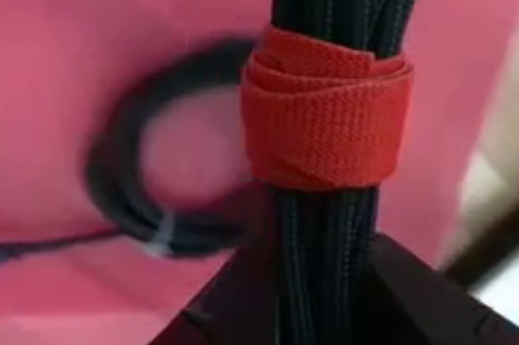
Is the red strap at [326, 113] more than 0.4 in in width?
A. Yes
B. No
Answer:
A
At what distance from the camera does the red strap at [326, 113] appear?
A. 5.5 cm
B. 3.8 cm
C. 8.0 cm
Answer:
C
